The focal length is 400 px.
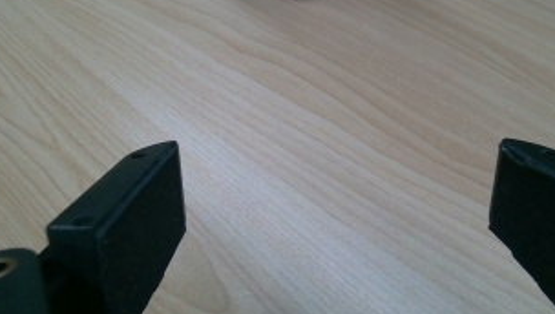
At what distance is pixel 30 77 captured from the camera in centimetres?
20.4

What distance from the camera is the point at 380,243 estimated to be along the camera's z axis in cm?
16.3

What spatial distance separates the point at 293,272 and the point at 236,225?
30 millimetres

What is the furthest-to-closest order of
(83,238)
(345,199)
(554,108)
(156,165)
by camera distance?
(554,108) → (345,199) → (156,165) → (83,238)

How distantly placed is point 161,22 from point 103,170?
0.11 m

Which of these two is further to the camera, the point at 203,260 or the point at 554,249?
the point at 203,260

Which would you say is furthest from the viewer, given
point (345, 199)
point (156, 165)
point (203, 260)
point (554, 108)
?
point (554, 108)

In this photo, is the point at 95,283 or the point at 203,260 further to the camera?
the point at 203,260

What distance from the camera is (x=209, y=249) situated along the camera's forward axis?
156 mm

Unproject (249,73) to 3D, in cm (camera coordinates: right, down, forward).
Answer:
(-1.5, -4.6, 22.0)

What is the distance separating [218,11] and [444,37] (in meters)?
0.15

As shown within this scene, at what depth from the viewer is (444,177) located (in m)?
0.19

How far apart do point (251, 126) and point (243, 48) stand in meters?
0.06

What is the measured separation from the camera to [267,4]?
0.27 meters

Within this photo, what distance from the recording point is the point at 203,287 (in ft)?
0.48

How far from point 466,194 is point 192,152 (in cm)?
12.8

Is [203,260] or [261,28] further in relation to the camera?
[261,28]

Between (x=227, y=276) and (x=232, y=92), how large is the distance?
99 mm

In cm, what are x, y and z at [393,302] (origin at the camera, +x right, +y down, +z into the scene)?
(4.3, 5.4, 14.8)

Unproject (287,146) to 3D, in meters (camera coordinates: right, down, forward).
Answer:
(0.005, -0.005, 0.190)

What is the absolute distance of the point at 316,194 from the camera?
17.5 centimetres

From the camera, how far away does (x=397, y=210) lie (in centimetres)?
17.3

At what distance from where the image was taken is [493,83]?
0.24 m
